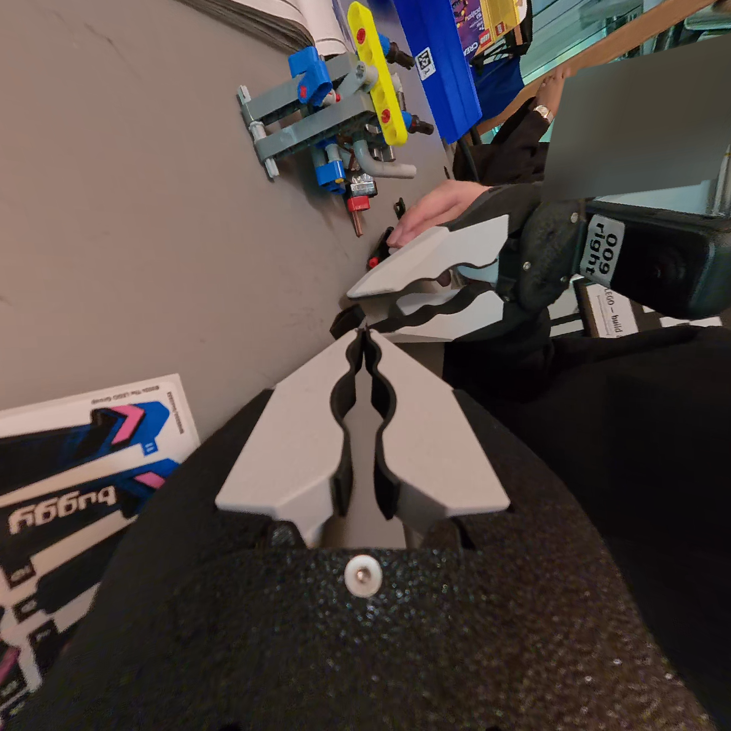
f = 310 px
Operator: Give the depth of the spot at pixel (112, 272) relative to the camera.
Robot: About 0.086 m from the camera.
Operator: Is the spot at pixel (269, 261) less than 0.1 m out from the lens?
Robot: No.
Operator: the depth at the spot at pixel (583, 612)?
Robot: It's roughly 0.049 m from the lens.
